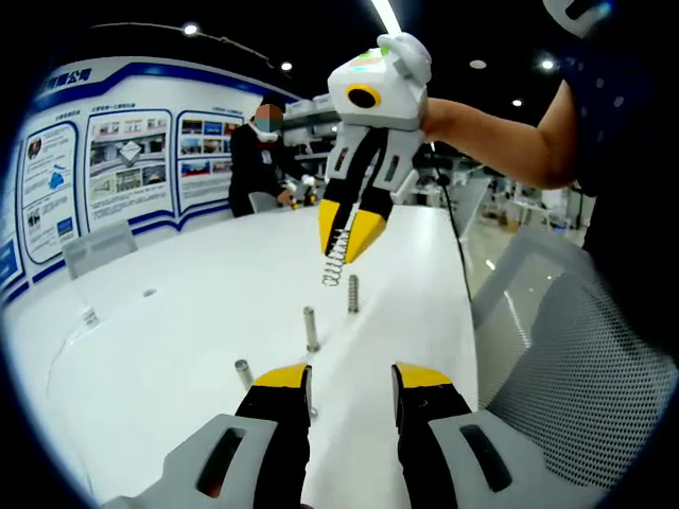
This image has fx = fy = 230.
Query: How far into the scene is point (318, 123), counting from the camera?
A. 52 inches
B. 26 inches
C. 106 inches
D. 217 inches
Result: C
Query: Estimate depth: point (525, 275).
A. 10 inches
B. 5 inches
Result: A
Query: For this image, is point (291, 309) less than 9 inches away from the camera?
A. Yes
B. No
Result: B
